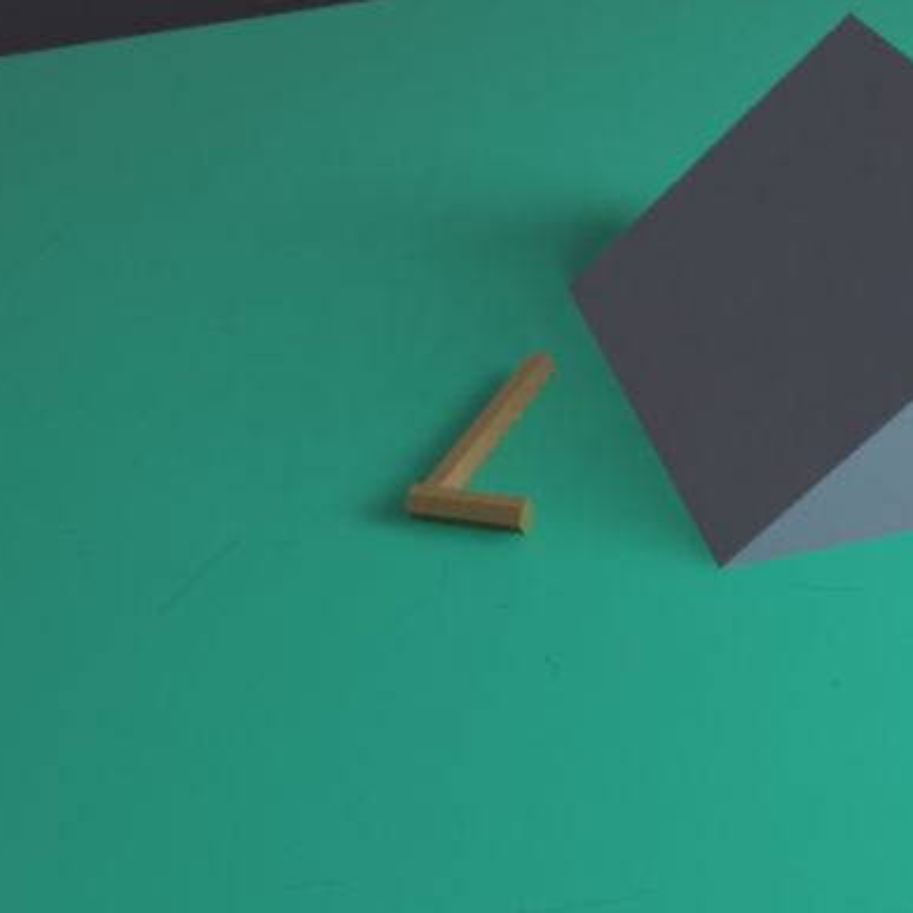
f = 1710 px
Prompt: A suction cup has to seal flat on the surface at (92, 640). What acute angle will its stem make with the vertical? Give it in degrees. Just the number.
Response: 0

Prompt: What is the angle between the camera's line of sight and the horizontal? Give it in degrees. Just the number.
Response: 30

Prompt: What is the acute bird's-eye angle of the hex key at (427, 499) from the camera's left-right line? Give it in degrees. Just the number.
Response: 66

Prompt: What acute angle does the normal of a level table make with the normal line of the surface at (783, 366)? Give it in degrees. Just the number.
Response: 37

